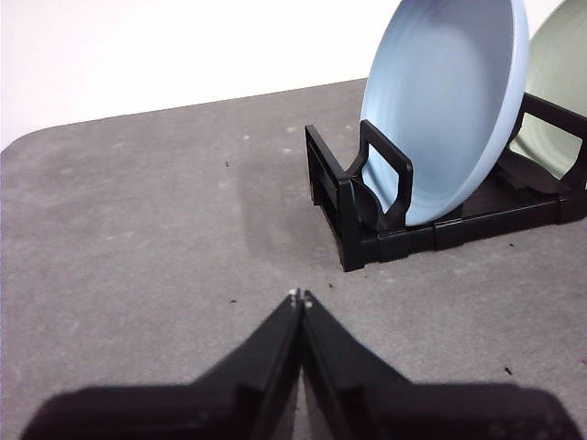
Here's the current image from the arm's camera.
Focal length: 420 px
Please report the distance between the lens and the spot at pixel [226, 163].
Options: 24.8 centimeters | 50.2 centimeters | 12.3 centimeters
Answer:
50.2 centimeters
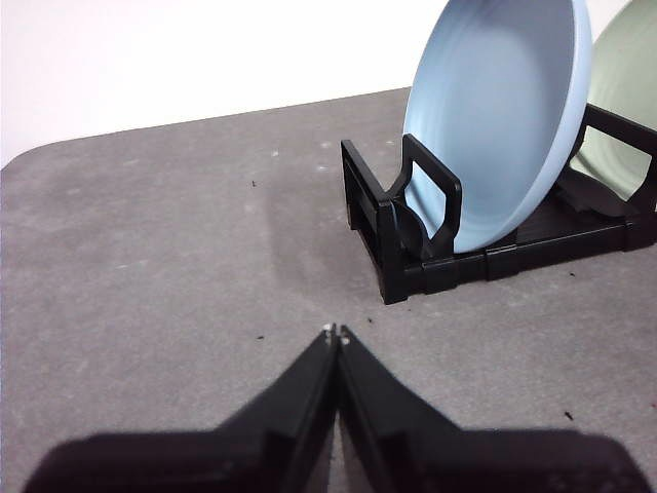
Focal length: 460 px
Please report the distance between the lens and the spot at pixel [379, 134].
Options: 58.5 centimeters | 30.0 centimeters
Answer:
58.5 centimeters
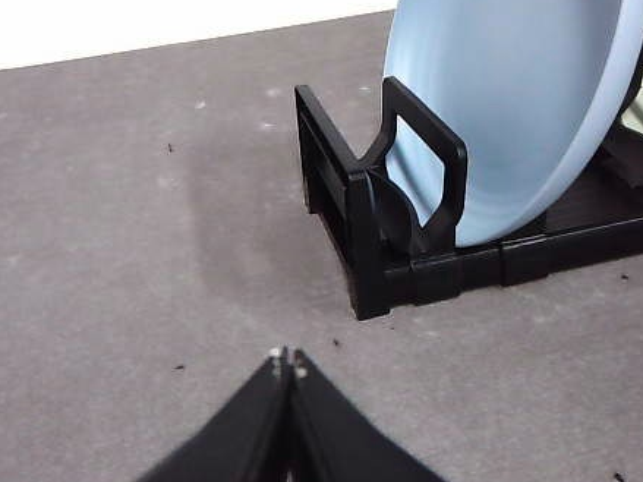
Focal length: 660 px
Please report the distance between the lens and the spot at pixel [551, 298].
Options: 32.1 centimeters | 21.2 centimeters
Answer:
32.1 centimeters
